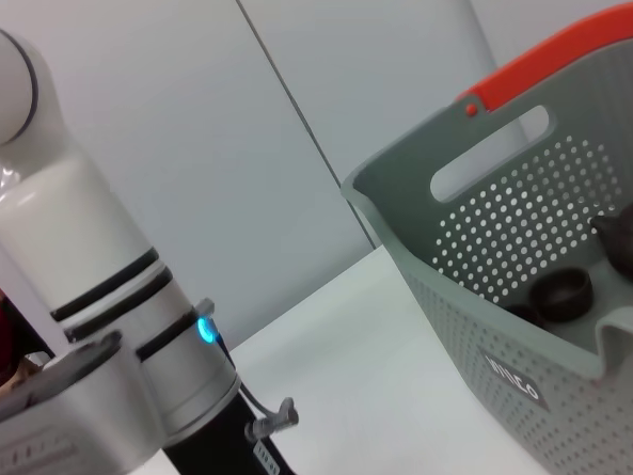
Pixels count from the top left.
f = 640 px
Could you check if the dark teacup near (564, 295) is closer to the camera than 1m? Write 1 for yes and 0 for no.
1
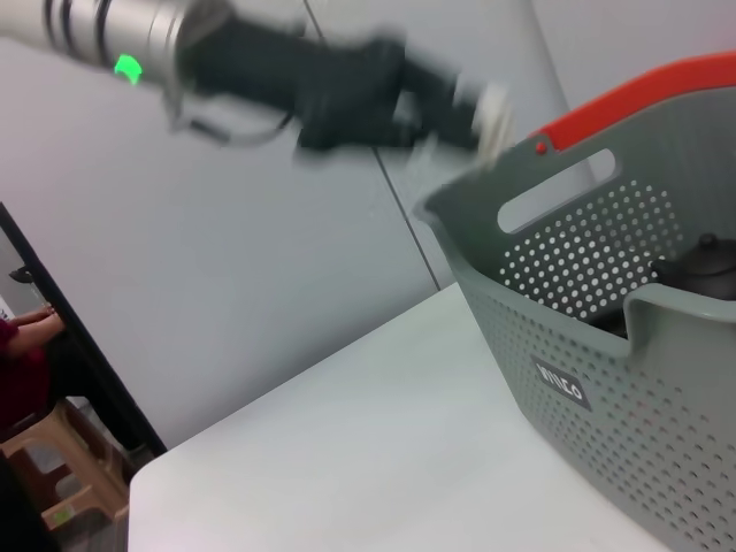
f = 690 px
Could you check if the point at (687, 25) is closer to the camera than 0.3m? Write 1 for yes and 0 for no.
0
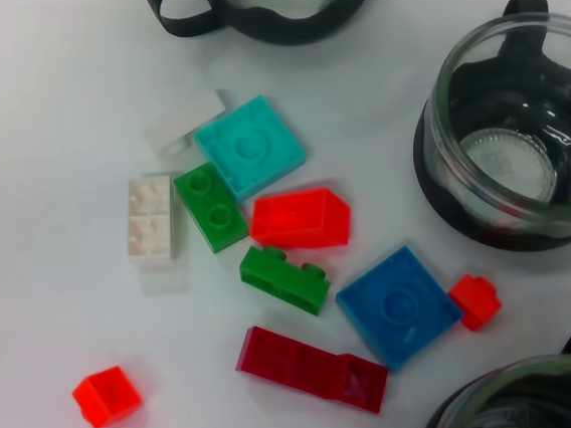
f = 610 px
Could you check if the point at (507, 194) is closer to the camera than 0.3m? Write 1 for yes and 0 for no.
1
